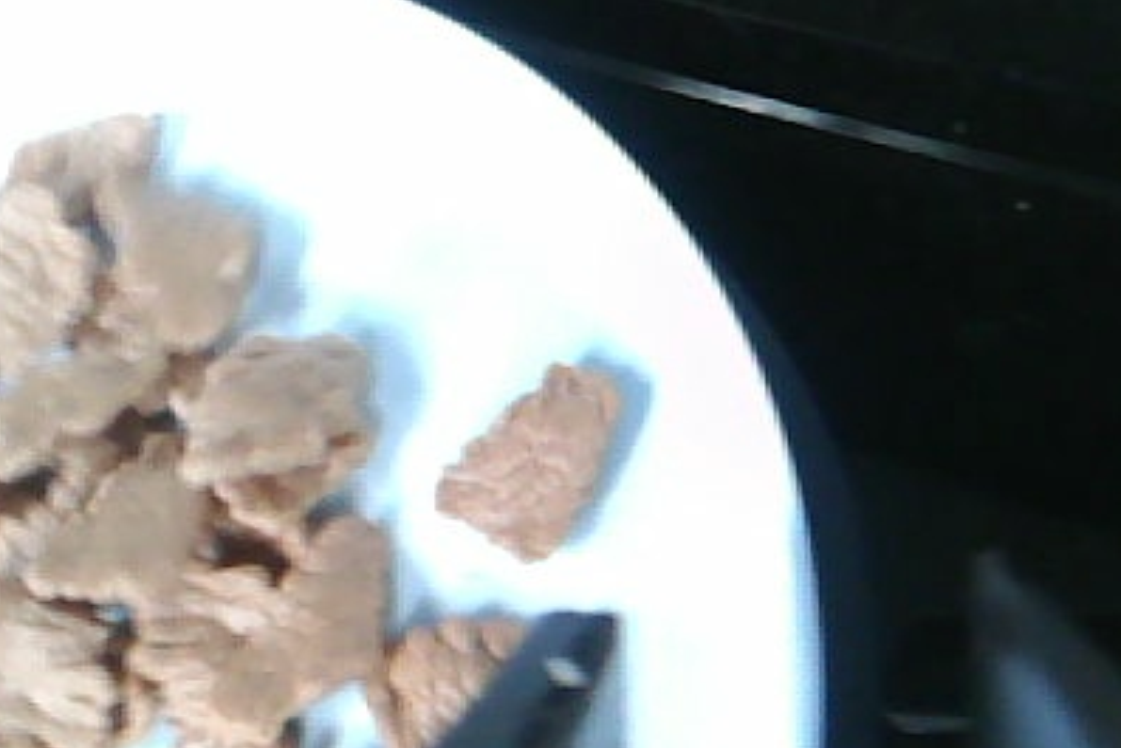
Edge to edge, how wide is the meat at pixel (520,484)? 1.5 centimetres.
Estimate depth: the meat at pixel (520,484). 16.8 centimetres.
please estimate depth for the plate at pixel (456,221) 18.0 centimetres.
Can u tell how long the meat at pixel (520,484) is 2.3 centimetres.
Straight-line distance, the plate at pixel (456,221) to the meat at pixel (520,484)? 3.7 centimetres.
